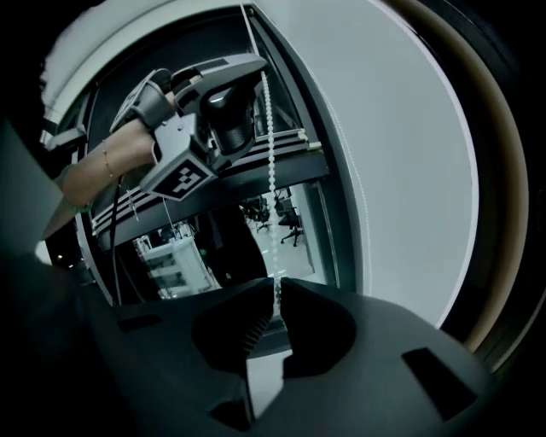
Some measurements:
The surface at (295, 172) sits 31 cm from the camera.
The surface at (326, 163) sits 31 cm from the camera.
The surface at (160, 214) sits 28 cm from the camera.
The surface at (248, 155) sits 28 cm from the camera.
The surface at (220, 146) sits 13 cm from the camera.
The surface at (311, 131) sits 28 cm from the camera.
